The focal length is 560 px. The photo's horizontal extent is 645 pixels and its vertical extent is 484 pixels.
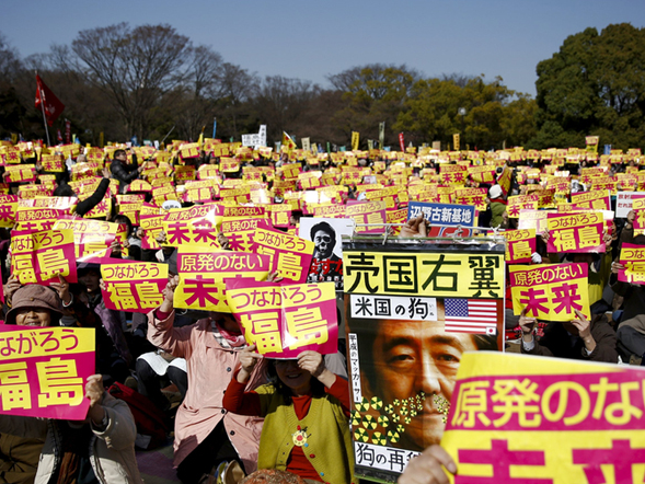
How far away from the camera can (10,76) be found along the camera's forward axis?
4228cm

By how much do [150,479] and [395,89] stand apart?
57.7 m

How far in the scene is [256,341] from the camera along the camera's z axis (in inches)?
131

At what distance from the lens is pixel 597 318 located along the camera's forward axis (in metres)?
5.08

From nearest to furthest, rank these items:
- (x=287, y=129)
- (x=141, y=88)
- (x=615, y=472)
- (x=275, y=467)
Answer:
(x=615, y=472) → (x=275, y=467) → (x=141, y=88) → (x=287, y=129)

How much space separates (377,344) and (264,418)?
128 cm

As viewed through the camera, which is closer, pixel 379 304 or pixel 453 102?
pixel 379 304

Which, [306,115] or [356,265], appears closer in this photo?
[356,265]

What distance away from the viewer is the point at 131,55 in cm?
4356

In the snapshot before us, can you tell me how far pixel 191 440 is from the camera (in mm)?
4264

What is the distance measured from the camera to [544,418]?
1.54m

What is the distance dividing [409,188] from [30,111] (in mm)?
35094

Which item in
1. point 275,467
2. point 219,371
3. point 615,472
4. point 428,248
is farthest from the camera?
point 219,371

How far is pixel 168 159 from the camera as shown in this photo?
22.8 metres

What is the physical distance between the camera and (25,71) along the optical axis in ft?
145

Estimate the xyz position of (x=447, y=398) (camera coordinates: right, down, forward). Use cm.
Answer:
(65, 82, 285)

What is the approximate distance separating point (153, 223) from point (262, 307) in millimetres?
4808

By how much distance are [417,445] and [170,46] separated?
45.7 meters

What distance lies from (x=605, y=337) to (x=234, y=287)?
295 cm

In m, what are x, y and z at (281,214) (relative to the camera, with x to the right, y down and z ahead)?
(-0.60, -0.41, 8.48)

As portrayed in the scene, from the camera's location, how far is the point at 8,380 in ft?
10.3

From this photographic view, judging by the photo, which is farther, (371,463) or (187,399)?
(187,399)

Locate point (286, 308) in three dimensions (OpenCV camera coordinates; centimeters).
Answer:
(-21, 40, 332)
